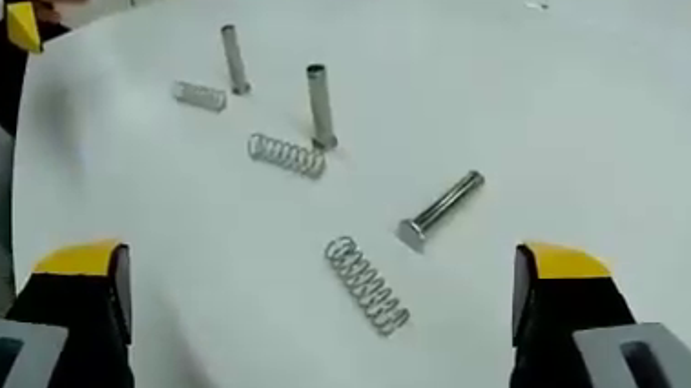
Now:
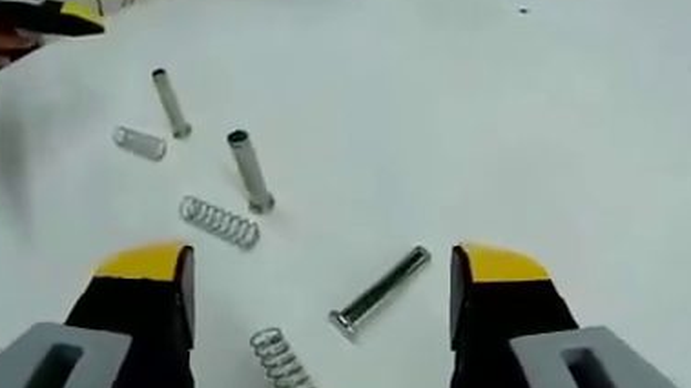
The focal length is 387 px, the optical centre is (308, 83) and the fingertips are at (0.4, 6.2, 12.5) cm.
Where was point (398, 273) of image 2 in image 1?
[458, 189]
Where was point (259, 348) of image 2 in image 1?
[333, 256]
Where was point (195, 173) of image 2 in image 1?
[258, 121]
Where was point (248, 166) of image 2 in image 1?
[319, 102]
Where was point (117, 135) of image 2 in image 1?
[176, 90]
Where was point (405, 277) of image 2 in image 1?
[465, 193]
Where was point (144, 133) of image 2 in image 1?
[206, 87]
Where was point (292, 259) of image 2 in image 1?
[358, 184]
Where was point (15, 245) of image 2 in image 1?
[63, 184]
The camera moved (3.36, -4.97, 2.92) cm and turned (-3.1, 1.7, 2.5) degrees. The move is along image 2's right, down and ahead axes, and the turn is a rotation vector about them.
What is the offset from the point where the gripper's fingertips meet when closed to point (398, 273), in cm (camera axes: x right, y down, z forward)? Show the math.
In image 1: (458, 189)
Lens distortion: too large to triangulate
Estimated depth ≈ 17.0 cm
Right of the camera ≈ 4.4 cm
Down from the camera ≈ 9.4 cm
Offset = (right, down, depth) - fingertips = (4.4, 9.4, 17.0) - (0.4, 6.2, 12.5) = (4.0, 3.2, 4.5) cm
Would the fingertips close on that exact spot? no
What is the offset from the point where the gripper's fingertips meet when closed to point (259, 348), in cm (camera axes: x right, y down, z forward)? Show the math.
In image 1: (333, 256)
Lens distortion: too large to triangulate
Estimated depth ≈ 15.1 cm
Right of the camera ≈ -2.3 cm
Down from the camera ≈ 12.6 cm
Offset = (right, down, depth) - fingertips = (-2.3, 12.6, 15.1) - (0.4, 6.2, 12.5) = (-2.7, 6.4, 2.6) cm
Would the fingertips close on that exact spot? no
